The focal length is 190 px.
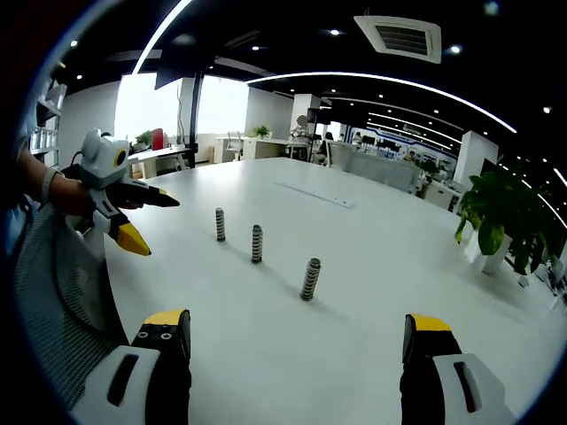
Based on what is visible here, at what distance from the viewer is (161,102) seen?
2682 mm

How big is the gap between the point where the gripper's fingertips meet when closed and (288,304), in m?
0.09

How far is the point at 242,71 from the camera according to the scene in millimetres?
3552

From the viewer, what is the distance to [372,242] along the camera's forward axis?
0.37 m

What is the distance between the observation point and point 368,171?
3.432ft

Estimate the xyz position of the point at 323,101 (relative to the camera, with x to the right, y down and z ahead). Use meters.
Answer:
(1.041, -4.130, 5.152)

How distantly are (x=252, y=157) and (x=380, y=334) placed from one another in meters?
3.98

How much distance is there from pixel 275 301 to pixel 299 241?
0.483 feet

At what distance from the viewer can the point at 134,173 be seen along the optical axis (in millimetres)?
2869

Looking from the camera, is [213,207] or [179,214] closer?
[179,214]

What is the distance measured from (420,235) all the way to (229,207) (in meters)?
0.52

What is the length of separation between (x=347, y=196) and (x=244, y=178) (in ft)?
1.28

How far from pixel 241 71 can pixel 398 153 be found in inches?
194.31

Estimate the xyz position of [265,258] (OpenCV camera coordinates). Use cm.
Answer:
(-4.2, 4.9, 28.7)

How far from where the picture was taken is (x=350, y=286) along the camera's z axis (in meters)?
0.25

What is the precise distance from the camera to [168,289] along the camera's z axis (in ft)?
0.64

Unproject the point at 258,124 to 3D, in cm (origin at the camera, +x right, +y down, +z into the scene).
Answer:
(-100.4, -301.8, 491.2)

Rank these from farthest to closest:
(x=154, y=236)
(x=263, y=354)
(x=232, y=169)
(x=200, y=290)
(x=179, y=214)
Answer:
(x=232, y=169) → (x=179, y=214) → (x=154, y=236) → (x=200, y=290) → (x=263, y=354)

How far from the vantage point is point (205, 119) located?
3.82 meters

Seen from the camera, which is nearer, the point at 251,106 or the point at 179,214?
the point at 179,214

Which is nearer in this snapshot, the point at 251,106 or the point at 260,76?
the point at 260,76

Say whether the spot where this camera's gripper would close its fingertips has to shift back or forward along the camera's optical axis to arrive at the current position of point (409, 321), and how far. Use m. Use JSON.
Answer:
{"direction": "back", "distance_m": 0.049}

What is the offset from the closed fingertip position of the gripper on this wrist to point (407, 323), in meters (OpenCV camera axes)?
(0.060, -0.008, -0.047)

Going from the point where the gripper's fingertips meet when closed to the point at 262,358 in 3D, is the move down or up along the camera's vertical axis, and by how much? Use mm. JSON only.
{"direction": "down", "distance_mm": 64}

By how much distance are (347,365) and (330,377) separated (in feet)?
0.08

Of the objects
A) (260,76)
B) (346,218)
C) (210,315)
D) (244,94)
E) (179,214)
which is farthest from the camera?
(244,94)

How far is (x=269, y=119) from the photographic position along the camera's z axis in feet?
16.90
